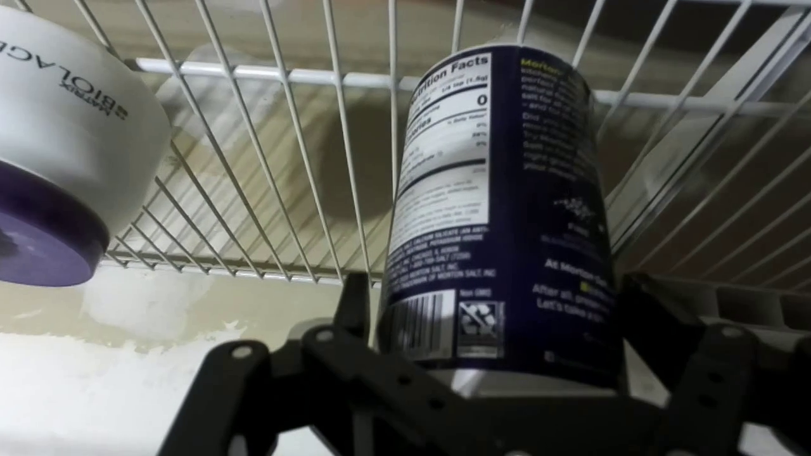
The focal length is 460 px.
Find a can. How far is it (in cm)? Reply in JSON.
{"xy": [497, 301], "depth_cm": 12.6}
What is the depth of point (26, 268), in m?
0.207
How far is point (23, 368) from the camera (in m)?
0.410
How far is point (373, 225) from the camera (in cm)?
33.4
